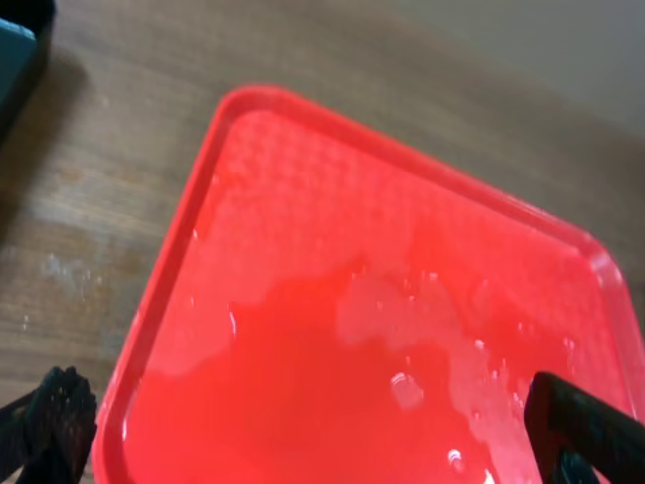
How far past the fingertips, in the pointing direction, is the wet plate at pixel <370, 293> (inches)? The wet plate at pixel <370, 293>: 7.3 in.
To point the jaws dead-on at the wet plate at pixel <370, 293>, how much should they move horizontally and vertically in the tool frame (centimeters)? It's 4.2 cm right and 9.1 cm down.
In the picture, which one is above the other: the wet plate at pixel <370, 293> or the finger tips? The wet plate at pixel <370, 293> appears above the finger tips in the picture.
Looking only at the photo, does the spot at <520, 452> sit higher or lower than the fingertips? In the photo, the spot at <520, 452> appears lower than the fingertips.
